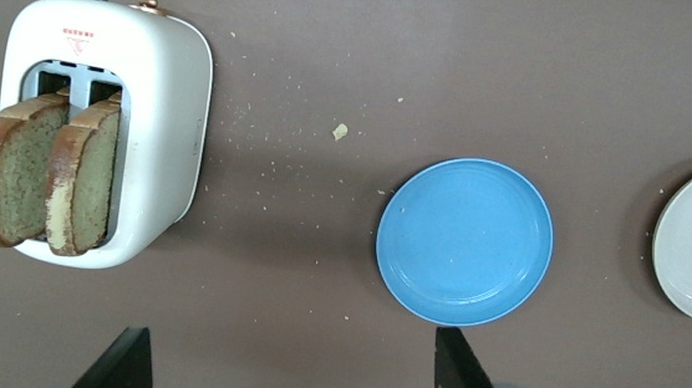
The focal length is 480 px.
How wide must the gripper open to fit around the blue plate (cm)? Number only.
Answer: 19.6
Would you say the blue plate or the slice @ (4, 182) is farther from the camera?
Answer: blue plate
